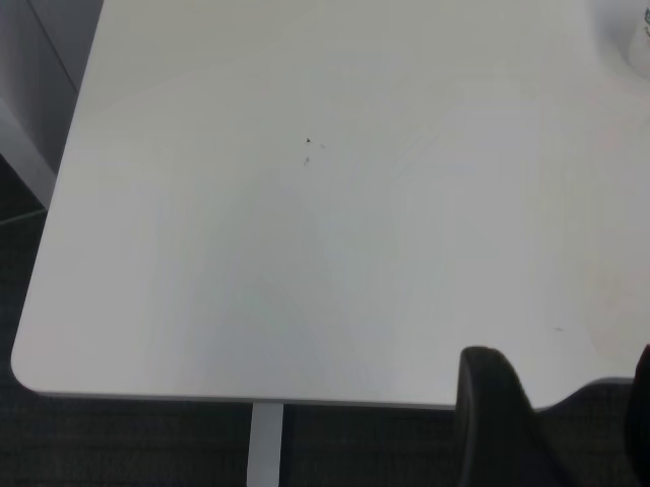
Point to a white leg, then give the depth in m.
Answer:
(267, 446), 1.208 m

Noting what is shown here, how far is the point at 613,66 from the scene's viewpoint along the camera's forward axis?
0.606 meters

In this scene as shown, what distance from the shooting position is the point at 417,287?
1.664 ft

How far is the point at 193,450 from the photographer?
1214mm

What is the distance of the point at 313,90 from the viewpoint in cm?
59.9

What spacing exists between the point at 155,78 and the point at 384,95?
22.2 centimetres

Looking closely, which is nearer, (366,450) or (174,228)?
(174,228)

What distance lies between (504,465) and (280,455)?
46.89 inches

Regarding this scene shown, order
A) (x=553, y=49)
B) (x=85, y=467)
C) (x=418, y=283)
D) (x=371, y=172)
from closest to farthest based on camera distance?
(x=418, y=283), (x=371, y=172), (x=553, y=49), (x=85, y=467)

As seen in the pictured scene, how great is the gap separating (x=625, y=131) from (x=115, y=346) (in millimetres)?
481

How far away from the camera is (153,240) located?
1.740 ft

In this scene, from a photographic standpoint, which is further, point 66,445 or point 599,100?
point 66,445

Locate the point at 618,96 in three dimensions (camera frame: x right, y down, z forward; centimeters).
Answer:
(26.8, -14.5, 58.9)

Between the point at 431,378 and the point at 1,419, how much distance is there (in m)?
1.094

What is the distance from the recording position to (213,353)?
486mm

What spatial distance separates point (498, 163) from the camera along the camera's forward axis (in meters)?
0.559

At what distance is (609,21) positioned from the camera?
2.069 ft

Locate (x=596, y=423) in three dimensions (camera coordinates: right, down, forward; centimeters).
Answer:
(51.6, 33.8, 122.7)
